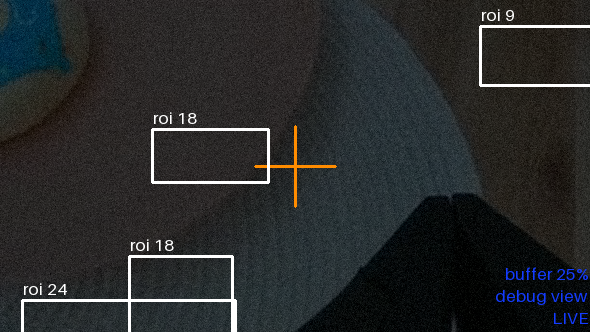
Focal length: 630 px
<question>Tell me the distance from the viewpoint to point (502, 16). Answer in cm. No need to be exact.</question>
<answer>25</answer>
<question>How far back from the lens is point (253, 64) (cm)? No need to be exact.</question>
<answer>26</answer>
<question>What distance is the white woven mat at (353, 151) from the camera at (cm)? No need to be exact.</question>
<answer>24</answer>
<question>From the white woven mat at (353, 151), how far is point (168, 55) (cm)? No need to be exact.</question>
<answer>9</answer>
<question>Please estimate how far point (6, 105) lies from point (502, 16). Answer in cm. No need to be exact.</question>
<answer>20</answer>
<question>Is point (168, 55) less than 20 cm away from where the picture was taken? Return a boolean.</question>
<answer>False</answer>
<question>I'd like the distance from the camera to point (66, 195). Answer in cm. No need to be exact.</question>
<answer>25</answer>
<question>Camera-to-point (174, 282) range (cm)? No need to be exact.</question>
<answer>24</answer>
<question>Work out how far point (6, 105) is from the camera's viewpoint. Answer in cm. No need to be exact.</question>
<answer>25</answer>
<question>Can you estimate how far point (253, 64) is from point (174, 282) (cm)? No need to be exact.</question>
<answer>9</answer>
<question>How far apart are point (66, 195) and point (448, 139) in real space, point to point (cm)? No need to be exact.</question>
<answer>15</answer>
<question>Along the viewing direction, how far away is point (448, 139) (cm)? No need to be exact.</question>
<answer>23</answer>
